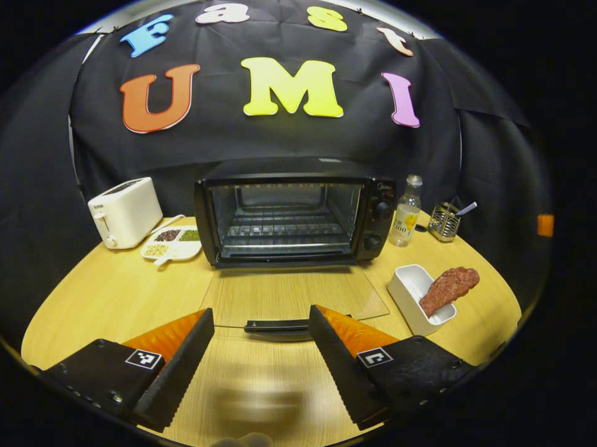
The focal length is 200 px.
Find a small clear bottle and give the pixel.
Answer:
(405, 214)

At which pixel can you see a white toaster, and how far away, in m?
(125, 212), 0.330 m

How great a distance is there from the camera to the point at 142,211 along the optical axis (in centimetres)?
40.2

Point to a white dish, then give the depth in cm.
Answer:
(411, 297), 25.3 cm

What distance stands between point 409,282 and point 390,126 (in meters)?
0.627

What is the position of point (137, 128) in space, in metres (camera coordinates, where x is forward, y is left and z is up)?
(0.420, 0.498, 0.366)

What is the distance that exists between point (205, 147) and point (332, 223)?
458mm

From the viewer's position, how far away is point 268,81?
49.7cm

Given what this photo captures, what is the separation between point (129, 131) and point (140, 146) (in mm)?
81

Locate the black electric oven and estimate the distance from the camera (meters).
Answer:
(296, 211), 0.510 meters

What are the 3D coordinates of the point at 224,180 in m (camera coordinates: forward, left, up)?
(0.274, 0.107, 0.073)

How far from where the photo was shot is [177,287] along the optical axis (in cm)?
29.0

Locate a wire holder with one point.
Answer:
[444, 220]

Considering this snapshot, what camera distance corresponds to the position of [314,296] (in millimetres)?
311

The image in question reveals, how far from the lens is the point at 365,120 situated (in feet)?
1.993

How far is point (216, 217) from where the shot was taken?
0.315 metres

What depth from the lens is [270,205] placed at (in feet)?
1.740

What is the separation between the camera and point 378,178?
0.996 feet

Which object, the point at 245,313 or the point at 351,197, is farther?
the point at 351,197

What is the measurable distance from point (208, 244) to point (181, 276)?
0.319 ft

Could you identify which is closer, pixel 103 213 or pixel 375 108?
pixel 103 213

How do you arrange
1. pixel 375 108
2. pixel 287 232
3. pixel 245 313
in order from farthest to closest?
pixel 375 108 > pixel 287 232 > pixel 245 313
